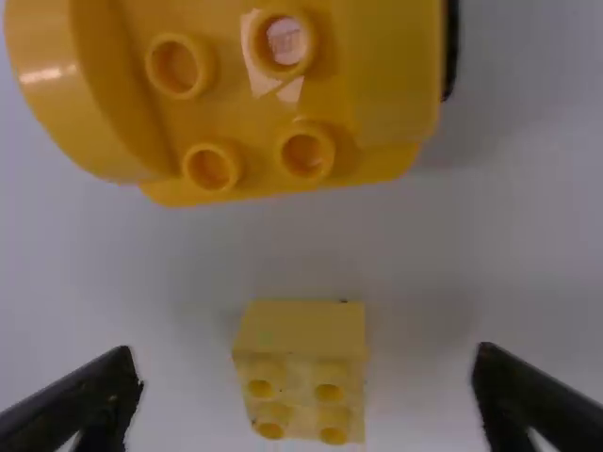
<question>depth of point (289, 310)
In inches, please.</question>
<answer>3.8 inches</answer>
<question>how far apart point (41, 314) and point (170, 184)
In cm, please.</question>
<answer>9.7 centimetres</answer>
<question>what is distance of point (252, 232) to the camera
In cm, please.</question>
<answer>9.4 centimetres</answer>
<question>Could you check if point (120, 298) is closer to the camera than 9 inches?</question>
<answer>Yep</answer>
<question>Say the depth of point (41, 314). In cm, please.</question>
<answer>12.5 centimetres</answer>
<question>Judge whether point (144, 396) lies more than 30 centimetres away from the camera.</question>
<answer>Nope</answer>
